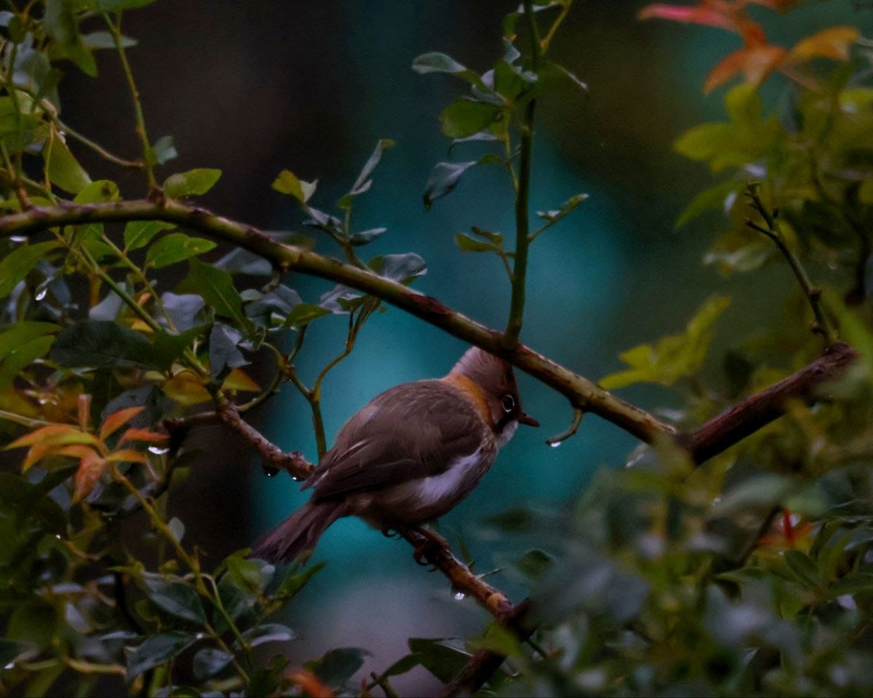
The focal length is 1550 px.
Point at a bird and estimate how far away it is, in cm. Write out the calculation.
Pixel: (407, 454)
Opposite edges: (252, 557), (514, 381)
Span in pixels = √((514 - 252)² + (557 - 381)²) = 316 px
Real span ≈ 12.0 cm
Distance from the camera = focal length × real span / span in pixels = 1550 × 12.0 / 316 = 58.9 cm
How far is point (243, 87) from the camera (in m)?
0.763
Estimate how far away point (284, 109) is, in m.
0.768
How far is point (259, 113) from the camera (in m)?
0.760
